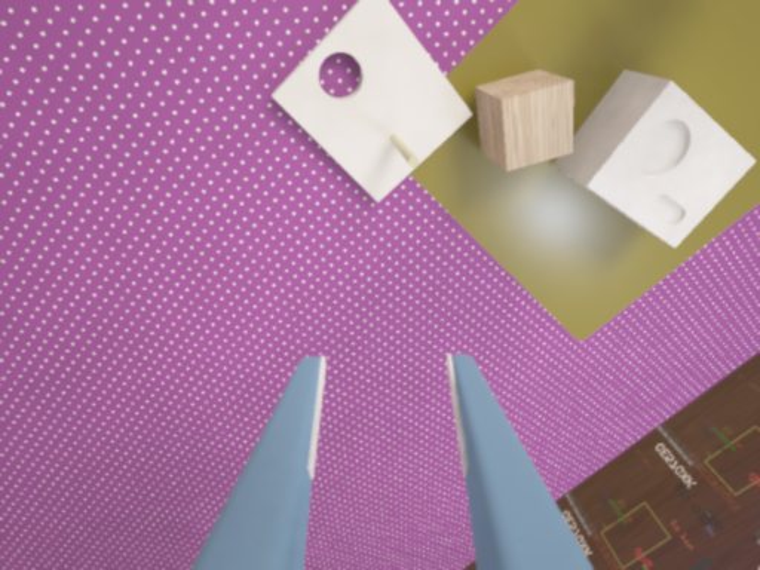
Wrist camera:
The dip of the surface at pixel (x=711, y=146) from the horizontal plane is 0°.
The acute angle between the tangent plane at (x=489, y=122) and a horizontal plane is 90°.
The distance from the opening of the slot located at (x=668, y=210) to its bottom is 0.004 m.
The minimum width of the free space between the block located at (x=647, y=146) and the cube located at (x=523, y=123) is 0.026 m.
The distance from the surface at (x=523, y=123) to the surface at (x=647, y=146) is 0.103 m.
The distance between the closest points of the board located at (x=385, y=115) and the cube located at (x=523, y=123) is 0.007 m.
